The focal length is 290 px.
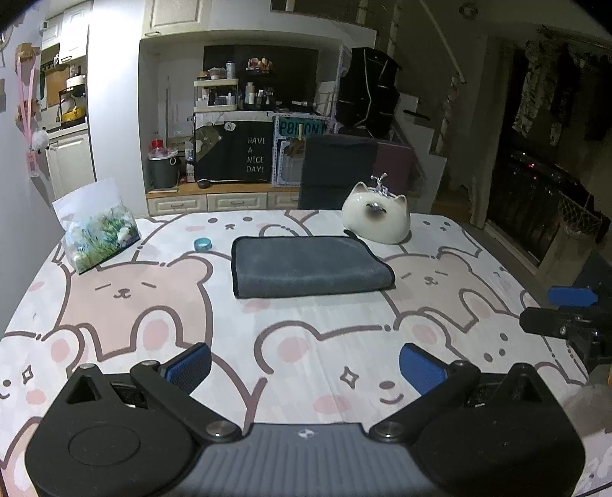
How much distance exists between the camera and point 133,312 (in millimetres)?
413

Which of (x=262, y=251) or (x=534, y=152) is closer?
(x=262, y=251)

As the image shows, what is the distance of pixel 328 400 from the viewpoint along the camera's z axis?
0.342 meters

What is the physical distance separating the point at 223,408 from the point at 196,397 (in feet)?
0.128

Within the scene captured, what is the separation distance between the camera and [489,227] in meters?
2.637

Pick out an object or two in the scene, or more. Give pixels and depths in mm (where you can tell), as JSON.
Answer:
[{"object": "dark chair", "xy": [337, 172], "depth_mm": 1324}, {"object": "dark grey towel", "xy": [308, 266], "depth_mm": 542}, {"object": "bear-print tablecloth", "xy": [153, 298], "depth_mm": 444}, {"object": "small teal ring", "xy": [202, 244]}, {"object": "white cat-shaped ceramic pot", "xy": [377, 224], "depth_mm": 643}]

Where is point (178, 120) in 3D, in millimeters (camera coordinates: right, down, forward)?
(-1091, -1363, 2007)

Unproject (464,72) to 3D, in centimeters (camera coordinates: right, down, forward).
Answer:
(163.8, -212.1, 199.6)

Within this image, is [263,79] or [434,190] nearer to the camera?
[263,79]

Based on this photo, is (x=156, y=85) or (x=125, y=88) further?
(x=156, y=85)

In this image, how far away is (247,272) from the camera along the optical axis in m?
0.500

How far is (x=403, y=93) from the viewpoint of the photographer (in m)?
1.835

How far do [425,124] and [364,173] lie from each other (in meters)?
1.241

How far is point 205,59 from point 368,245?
2.190 m

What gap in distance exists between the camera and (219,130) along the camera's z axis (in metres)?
1.856

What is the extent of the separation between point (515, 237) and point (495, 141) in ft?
3.430

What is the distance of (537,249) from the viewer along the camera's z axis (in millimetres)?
2137

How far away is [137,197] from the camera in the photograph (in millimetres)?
1918
